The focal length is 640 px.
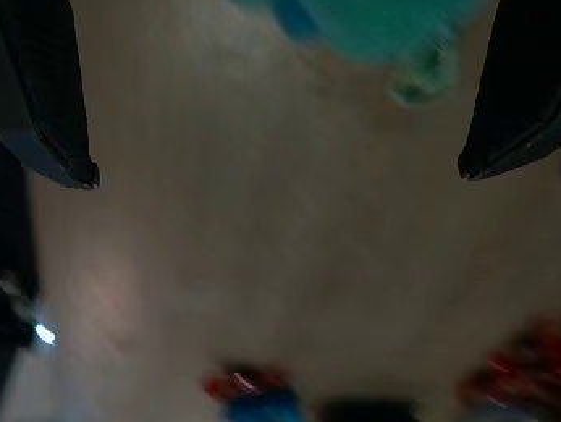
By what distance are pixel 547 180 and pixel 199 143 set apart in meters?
0.16

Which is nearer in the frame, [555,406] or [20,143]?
[20,143]

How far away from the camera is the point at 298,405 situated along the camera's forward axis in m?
0.46

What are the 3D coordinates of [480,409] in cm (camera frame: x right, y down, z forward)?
(15.5, 15.5, 50.1)

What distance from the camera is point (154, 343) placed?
1.274 feet

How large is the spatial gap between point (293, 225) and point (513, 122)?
0.21 meters

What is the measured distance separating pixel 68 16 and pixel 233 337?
0.31m

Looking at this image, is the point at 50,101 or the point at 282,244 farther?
the point at 282,244

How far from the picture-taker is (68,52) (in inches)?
3.61

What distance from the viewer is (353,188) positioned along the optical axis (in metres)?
0.29

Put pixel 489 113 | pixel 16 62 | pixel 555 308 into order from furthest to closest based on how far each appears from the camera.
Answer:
pixel 555 308
pixel 489 113
pixel 16 62

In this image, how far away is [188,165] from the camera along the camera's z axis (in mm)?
267

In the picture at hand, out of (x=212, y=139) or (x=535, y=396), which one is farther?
(x=535, y=396)

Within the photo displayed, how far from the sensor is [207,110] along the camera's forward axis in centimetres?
24.4

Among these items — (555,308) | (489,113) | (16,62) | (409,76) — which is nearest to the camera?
(16,62)

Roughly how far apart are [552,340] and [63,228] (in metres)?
0.32

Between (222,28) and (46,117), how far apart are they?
0.14 m

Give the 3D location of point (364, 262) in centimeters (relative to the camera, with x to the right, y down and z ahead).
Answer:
(4.3, 2.7, 33.8)

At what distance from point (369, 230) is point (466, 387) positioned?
8.51 inches

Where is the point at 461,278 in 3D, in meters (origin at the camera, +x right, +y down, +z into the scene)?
(0.100, 0.038, 0.362)

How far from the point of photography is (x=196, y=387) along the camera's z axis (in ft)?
1.44

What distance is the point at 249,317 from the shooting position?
1.220 feet

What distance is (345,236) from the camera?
31.9 cm
